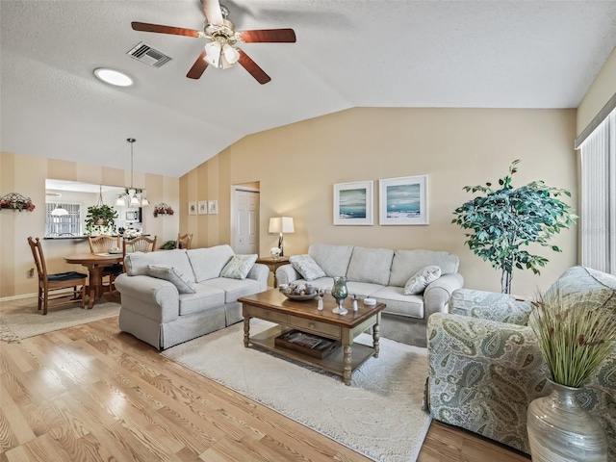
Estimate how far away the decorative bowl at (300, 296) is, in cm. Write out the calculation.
Opposite edges: (283, 295), (318, 294)
Real size ~ 32.3 cm
Size in the image = sqrt((318 - 283)**2 + (295 - 294)**2) = 35 px
Focal length ~ 280 px
Distance = focal length * real size / size in the image = 280 * 32.3 / 35 = 258.4 cm
